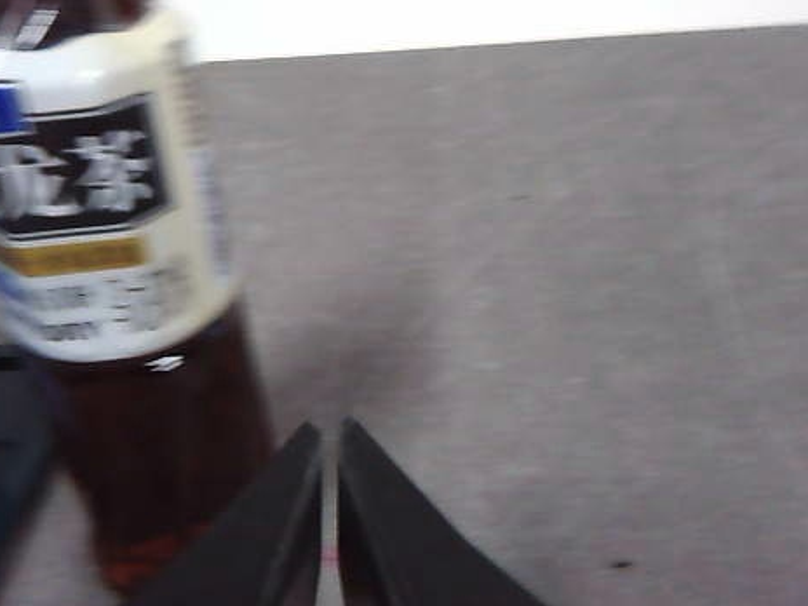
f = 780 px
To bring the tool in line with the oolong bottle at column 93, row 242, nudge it left.
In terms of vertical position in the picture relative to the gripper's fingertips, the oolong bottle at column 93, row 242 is further up.
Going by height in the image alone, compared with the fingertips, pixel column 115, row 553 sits lower.
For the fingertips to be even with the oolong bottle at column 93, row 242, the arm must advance 6.2 centimetres.
